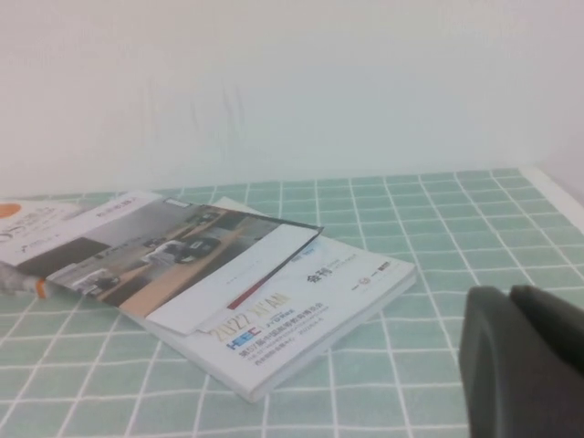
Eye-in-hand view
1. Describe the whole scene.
Several printed publications lie overlapping on a pale green tiled surface in front of a plain white wall. One with a photo on its cover rests partly on a thick white one with gold and blue lettering. A dark gripper shows at the lower right edge.
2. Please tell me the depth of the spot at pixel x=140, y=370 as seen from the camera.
The camera sees the spot at pixel x=140, y=370 at a depth of 44 cm.
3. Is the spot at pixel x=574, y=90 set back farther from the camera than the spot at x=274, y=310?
Yes
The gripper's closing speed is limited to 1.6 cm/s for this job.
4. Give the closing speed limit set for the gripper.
The closing speed limit is 1.6 cm/s.
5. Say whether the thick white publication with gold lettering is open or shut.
It is shut and lying flat.
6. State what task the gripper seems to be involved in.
It seems to be handling or sorting printed material on a tiled surface.
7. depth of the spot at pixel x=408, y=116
Relative to the camera, the spot at pixel x=408, y=116 sits at a depth of 76 cm.
